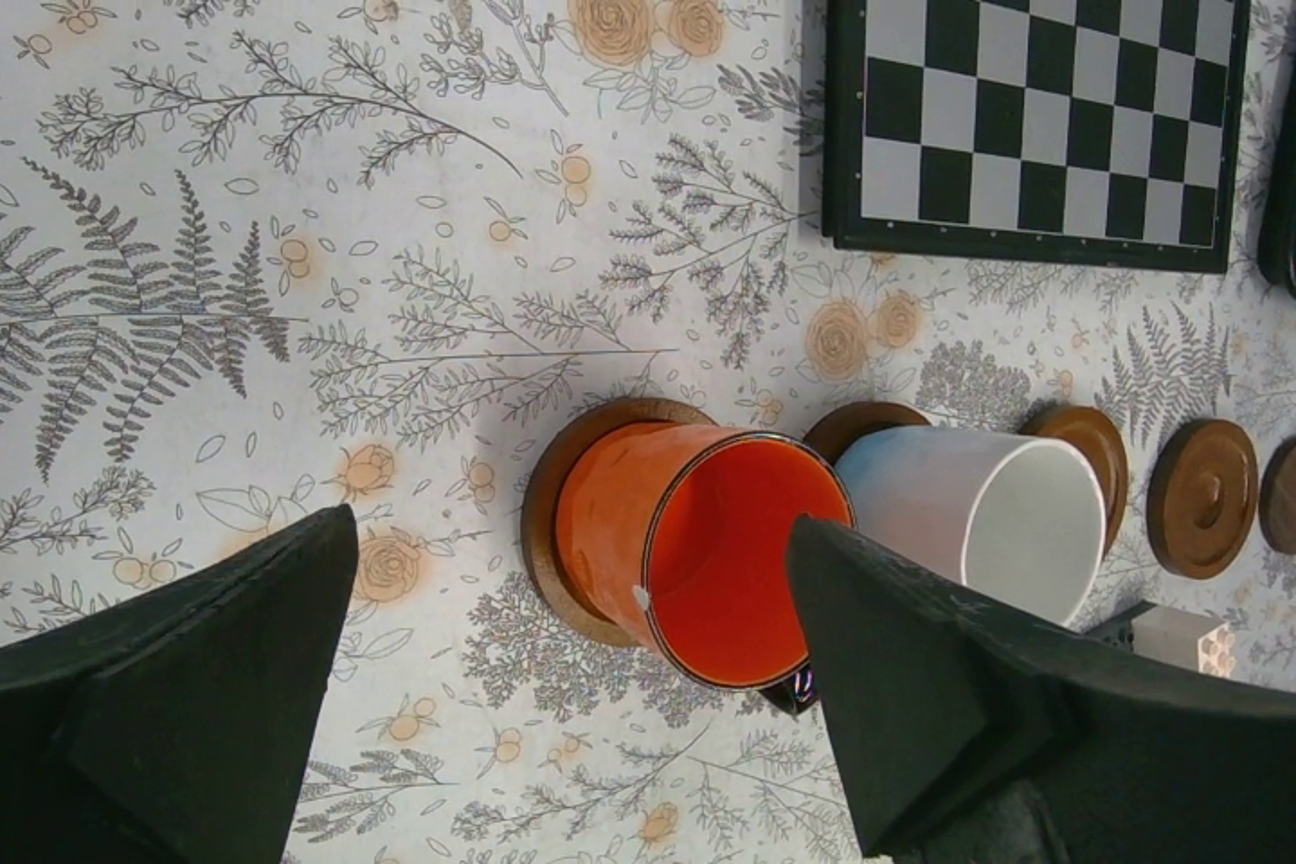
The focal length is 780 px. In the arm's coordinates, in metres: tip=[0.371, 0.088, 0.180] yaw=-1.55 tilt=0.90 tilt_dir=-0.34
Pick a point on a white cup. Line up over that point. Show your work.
White cup: pixel (976, 499)
Where the gripper would land: (404, 466)
Gap right in the picture: about 0.199 m
Gap up in the picture: about -0.011 m
Picture right, in the arm's axes = (cos(yaw), sin(yaw)) = (cos(-1.55), sin(-1.55)) = (0.021, -1.000)
Picture up, in the arm's axes = (-sin(yaw), cos(yaw)) = (1.000, 0.021)
Move = gap right * picture right + gap up * picture up = 0.199 * (0.021, -1.000) + (-0.011) * (1.000, 0.021) = (-0.007, -0.199) m
New position = tip + move = (0.371, 0.088) + (-0.007, -0.199) = (0.364, -0.111) m
Length of the move = sqrt((-0.007)^2 + (-0.199)^2) = 0.199 m
Already lined up (within 0.02 m)? 0.199 >= 0.02, so no
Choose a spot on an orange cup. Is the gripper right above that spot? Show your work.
Orange cup: pixel (668, 575)
Where the gripper would land: (404, 466)
Gap right in the picture: about 0.112 m
Gap up in the picture: about -0.050 m
Picture right, in the arm's axes = (cos(yaw), sin(yaw)) = (cos(-1.55), sin(-1.55)) = (0.021, -1.000)
Picture up, in the arm's axes = (-sin(yaw), cos(yaw)) = (1.000, 0.021)
Move = gap right * picture right + gap up * picture up = 0.112 * (0.021, -1.000) + (-0.050) * (1.000, 0.021) = (-0.048, -0.113) m
New position = tip + move = (0.371, 0.088) + (-0.048, -0.113) = (0.323, -0.025) m
Length of the move = sqrt((-0.048)^2 + (-0.113)^2) = 0.123 m
Lined up (within 0.02 m)? 0.123 >= 0.02, so no
